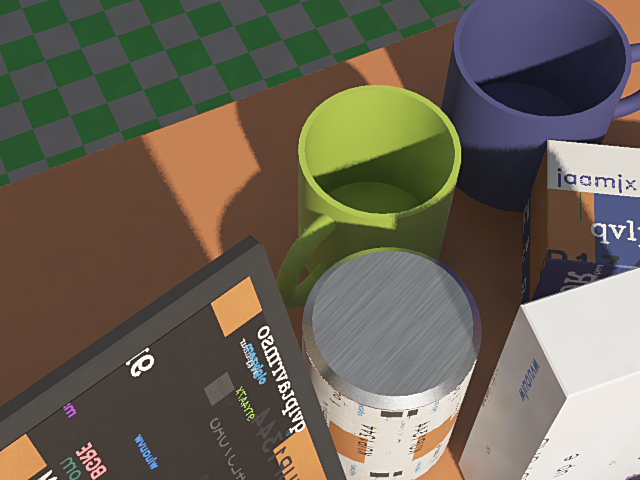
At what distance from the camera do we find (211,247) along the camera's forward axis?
58.8 centimetres

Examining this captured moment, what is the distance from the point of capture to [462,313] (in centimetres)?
44.8

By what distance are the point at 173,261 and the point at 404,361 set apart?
0.19 metres

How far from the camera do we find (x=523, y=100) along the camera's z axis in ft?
2.09

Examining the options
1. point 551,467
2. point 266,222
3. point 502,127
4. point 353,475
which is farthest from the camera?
point 266,222

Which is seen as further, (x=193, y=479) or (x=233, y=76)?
(x=233, y=76)

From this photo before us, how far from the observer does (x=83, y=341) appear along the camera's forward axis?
22.02 inches

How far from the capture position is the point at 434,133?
1.776 feet

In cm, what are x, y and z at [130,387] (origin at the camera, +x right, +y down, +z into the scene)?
(-6.4, 5.0, 36.7)

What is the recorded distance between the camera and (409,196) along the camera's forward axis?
0.60 m

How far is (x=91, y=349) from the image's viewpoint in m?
0.36

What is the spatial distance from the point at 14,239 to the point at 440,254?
0.755ft

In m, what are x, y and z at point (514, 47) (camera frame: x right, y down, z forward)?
(0.110, -0.109, 0.615)

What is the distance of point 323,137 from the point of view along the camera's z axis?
1.804 ft

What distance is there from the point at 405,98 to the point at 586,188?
9.8 centimetres

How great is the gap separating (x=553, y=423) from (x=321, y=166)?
23.0cm

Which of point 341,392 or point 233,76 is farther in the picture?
point 233,76
